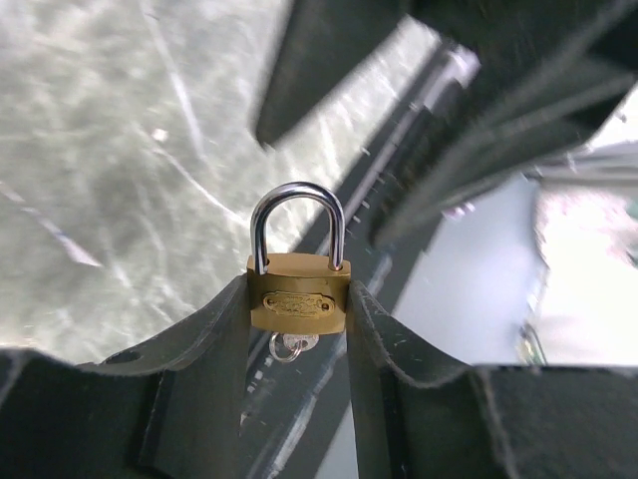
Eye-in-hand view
Compute the depth of the spot at pixel (437, 162) in camera coordinates. Answer in cm. Just the number. 9
If I'm looking through this camera, how far away is the spot at pixel (588, 219)? Answer in cm. Just the number. 72
Would you say the spot at pixel (242, 43) is behind the spot at pixel (361, 115), depth-wise, from the camera's view? No
